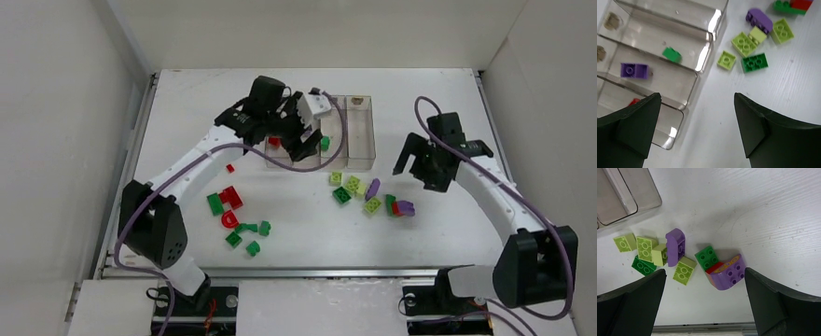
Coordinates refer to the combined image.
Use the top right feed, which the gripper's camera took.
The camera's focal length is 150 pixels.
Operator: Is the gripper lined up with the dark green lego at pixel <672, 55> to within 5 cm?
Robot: nope
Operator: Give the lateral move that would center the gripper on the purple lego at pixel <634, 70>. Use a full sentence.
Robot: To line the gripper up with the purple lego at pixel <634, 70>, it needs to move 13.8 cm to the left.
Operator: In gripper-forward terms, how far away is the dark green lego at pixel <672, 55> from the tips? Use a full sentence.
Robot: For the fingertips to be even with the dark green lego at pixel <672, 55>, the arm must advance 15.2 cm.
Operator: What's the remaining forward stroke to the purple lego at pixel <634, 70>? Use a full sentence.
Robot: In the gripper's forward direction, the gap from the tips to the purple lego at pixel <634, 70> measures 12.9 cm.
